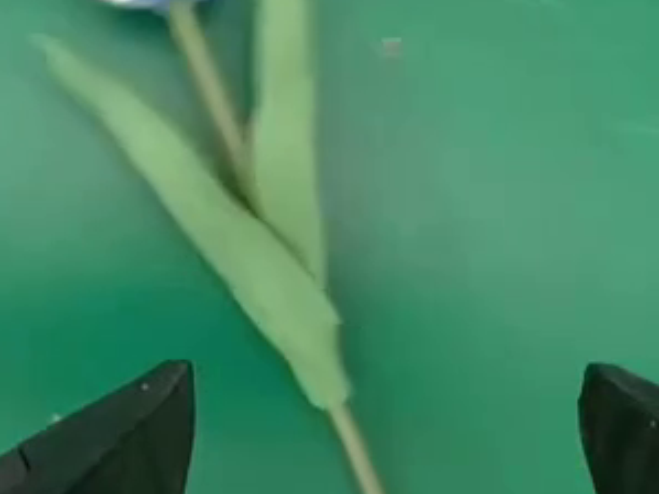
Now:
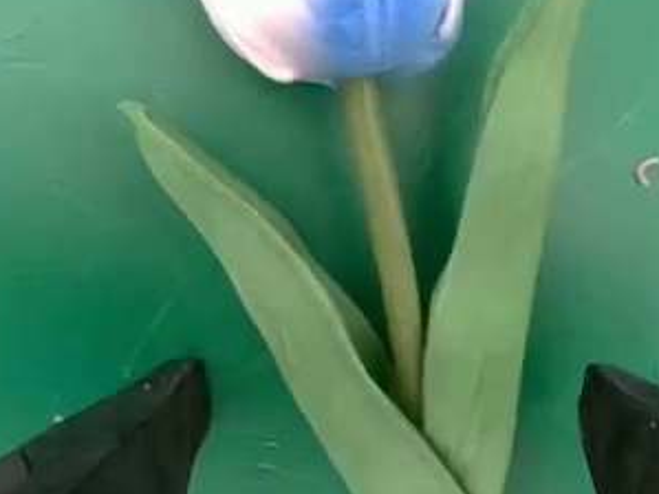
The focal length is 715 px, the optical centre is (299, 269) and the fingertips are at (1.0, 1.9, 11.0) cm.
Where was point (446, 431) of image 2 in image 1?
[275, 213]
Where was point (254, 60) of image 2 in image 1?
out of view
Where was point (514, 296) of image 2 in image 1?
[298, 120]
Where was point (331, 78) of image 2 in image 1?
[154, 1]
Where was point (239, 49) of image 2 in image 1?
out of view
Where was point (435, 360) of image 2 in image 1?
[261, 171]
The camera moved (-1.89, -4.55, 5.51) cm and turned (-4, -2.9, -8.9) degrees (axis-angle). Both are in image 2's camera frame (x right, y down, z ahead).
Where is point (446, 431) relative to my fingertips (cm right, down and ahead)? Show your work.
In image 1: (275, 213)
Lens distortion: small
With the camera's turn undone = (275, 213) rotated by (4, 2.9, 8.9) degrees = (324, 162)
Disparity in y = 162 - 431 = -269 px
Pixels from centre = 162 - 269 = -107 px
Depth = (focal length * move down - pixels from centre * move ahead) / disparity = (715 * (-4.55) - (-107) * 5.51) / (-269) = (-3253.25 - (-589.57)) / (-269) = -2663.68 / (-269) = 9.9 cm
Right of the camera = (x - centre x) * depth / focal length = (446 - 299) * 9.9 / 715 = 2.0 cm
Down from the camera = (y - centre y) * depth / focal length = (431 - 269) * 9.9 / 715 = 2.2 cm
Offset = (right, down, depth) - fingertips = (2.0, 2.2, 9.9) - (1.0, 1.9, 11.0) = (1.0, 0.3, -1.1) cm
Between the fingers? yes
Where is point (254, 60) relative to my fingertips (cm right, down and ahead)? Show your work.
In image 1: out of view, so can't triangulate
Depth by eye ≈ 9.1 cm
Right of the camera = (x - centre x) * depth / focal length = (254 - 299) * 9.1 / 715 = -0.6 cm
Down from the camera = (y - centre y) * depth / focal length = (60 - 269) * 9.1 / 715 = -2.7 cm
Offset = (right, down, depth) - fingertips = (-0.6, -2.7, 9.1) - (1.0, 1.9, 11.0) = (-1.6, -4.6, -1.9) cm
Between the fingers? no
